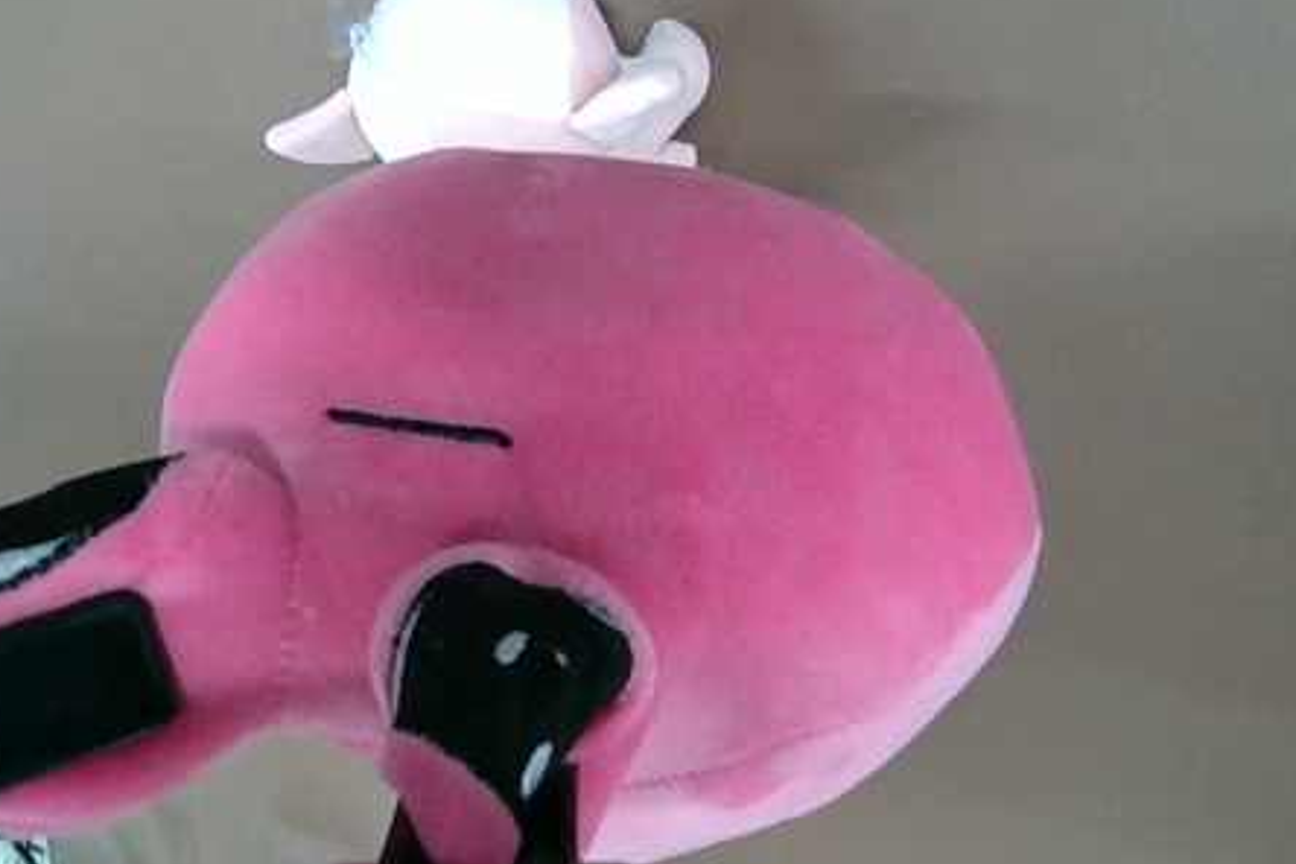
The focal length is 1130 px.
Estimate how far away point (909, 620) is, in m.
0.172
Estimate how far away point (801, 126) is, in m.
0.521
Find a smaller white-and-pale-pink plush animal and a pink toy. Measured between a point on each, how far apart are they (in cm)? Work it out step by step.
Smaller white-and-pale-pink plush animal: at (486, 48), depth ≈ 40.0 cm
Pink toy: at (649, 427), depth ≈ 16.8 cm
Difference across the image ≈ 13.5 cm
Depth difference = 40.0 - 16.8 = 23.2 cm
Total distance = √(difference across the image² + depth difference²) = √(13.5² + 23.2²) = 26.8 cm
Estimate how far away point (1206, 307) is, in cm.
47.5
